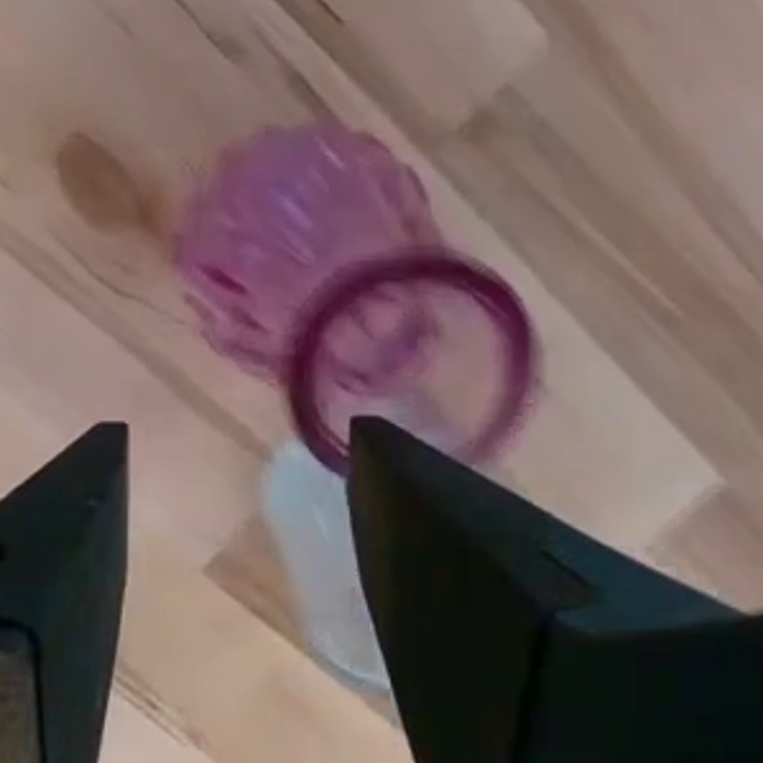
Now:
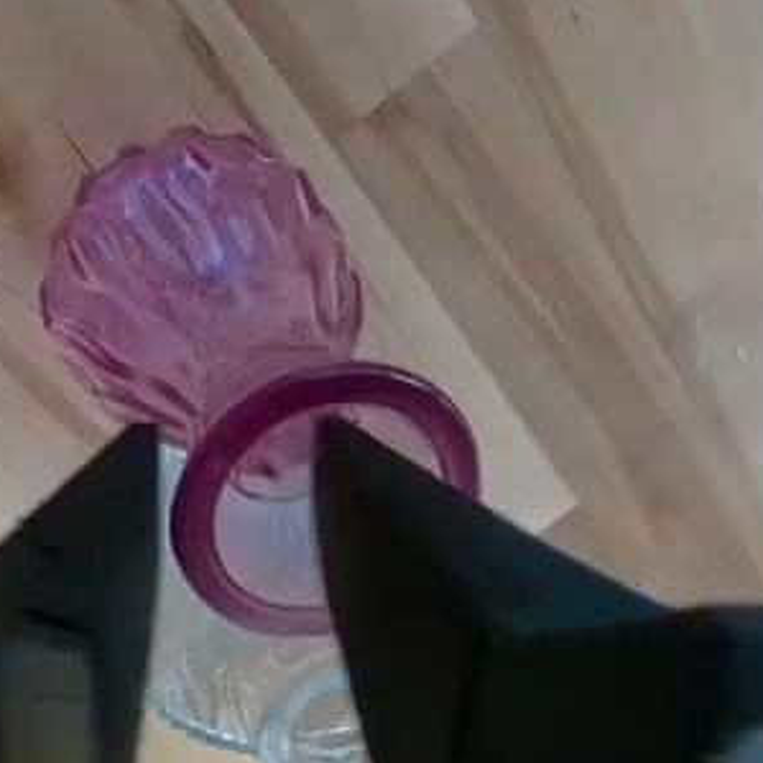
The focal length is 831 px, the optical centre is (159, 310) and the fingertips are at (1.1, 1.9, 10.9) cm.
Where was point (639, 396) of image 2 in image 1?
out of view
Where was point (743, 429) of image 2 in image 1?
out of view
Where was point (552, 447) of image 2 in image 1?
[688, 427]
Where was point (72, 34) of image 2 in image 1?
[196, 93]
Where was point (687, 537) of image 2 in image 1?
out of view
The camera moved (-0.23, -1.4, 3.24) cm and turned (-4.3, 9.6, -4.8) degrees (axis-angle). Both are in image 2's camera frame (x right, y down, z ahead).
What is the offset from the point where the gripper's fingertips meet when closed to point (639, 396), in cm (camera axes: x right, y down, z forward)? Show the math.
Same point in image 1: out of view, so can't triangulate
Estimated depth ~ 24.1 cm
Right of the camera ~ 14.1 cm
Down from the camera ~ 2.5 cm
From the fingertips = (right, down, depth) - fingertips = (14.1, 2.5, 24.1) - (1.1, 1.9, 10.9) = (13.0, 0.6, 13.2) cm
Between the fingers? no
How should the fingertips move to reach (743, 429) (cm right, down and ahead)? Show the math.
Same point in image 1: out of view, so can't triangulate
Estimated depth ~ 25.4 cm
Right of the camera ~ 18.1 cm
Down from the camera ~ 3.7 cm
From the fingertips = (right, down, depth) - fingertips = (18.1, 3.7, 25.4) - (1.1, 1.9, 10.9) = (17.0, 1.8, 14.5) cm
Between the fingers? no
